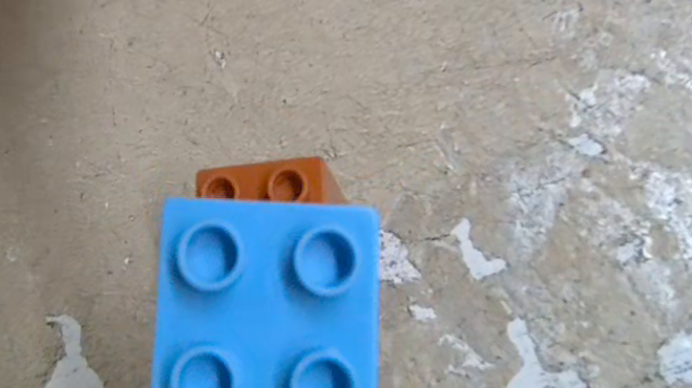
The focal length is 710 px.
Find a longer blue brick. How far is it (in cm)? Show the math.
Location: (266, 270)
Endpoints: (156, 319), (378, 330)
Apparent span = √((378 - 156)² + (330 - 319)²) = 222 px
Physical span ≈ 3.1 cm
Distance from the camera = focal length · physical span / apparent span = 710 · 3.1 / 222 = 9.9 cm
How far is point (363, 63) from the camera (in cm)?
20.8
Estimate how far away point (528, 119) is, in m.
0.192
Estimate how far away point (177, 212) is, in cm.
10.2
